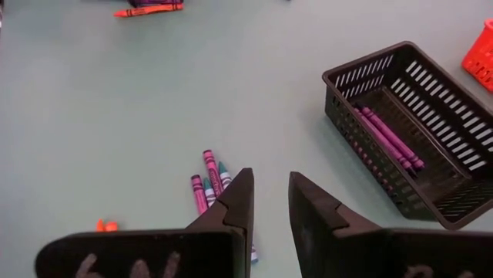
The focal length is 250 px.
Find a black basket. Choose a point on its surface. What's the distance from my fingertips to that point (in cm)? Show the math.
Where the fingertips would meet: pixel (274, 181), depth ≈ 10.9 cm
Black basket: pixel (394, 81), depth ≈ 27.0 cm
Ahead = object depth − fingertip depth = 27.0 − 10.9 = 16.1 cm
Right of the fingertips ≈ 14.8 cm
Down from the fingertips ≈ -8.1 cm
Distance = √(ahead² + right² + down²) = √(16.1² + 14.8² + (-8.1)²) = 23.3 cm
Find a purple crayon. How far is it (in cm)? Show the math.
Position in the image: (410, 155)
Opposite edges: (362, 107), (422, 168)
Size in the image = √((422 − 362)² + (168 − 107)²) = 86 px
Actual size ≈ 8.0 cm
Distance = focal length × actual size / size in the image = 250 × 8.0 / 86 = 23.3 cm
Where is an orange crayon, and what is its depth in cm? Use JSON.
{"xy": [142, 11], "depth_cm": 33.2}
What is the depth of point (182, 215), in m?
0.210
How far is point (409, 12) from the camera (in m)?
0.358
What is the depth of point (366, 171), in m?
0.235
